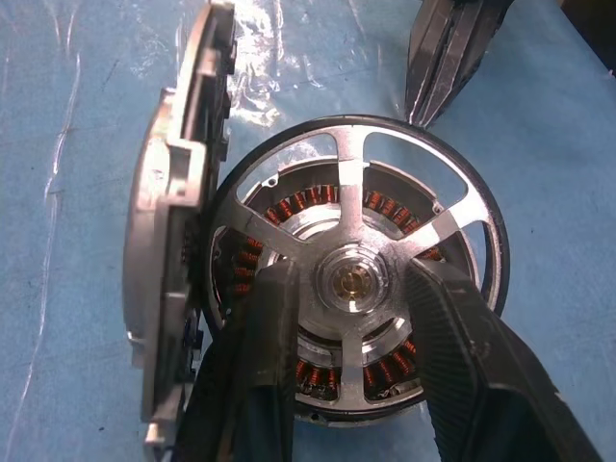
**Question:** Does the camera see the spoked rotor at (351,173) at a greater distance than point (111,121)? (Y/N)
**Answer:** N

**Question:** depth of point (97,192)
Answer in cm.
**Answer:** ~17.3 centimetres

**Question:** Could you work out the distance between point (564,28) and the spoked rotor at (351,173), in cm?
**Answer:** ~19.3 centimetres

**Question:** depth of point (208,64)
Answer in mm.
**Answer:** ~81 millimetres

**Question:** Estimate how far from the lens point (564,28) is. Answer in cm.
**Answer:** ~20.9 centimetres

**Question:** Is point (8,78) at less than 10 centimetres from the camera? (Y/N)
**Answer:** N

